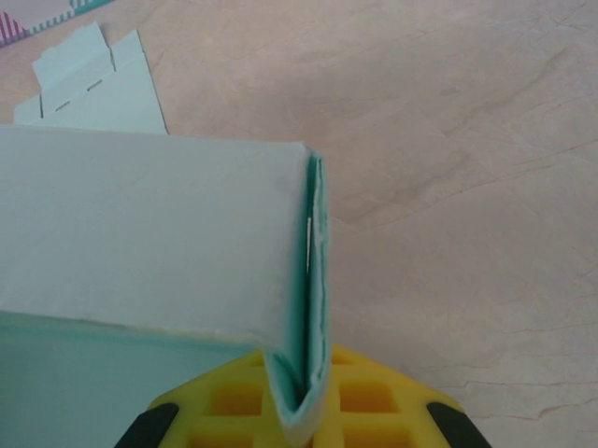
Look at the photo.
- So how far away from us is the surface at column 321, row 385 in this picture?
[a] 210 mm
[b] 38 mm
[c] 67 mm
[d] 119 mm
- c
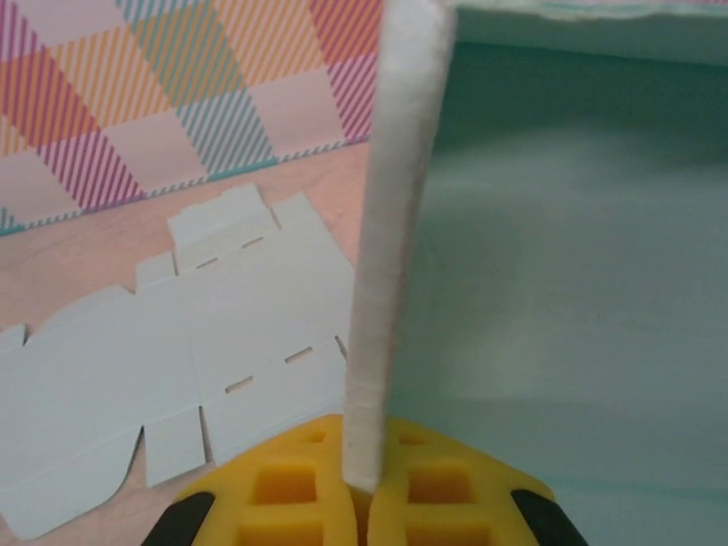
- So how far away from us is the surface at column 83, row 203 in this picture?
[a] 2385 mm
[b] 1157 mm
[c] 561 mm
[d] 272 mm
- c
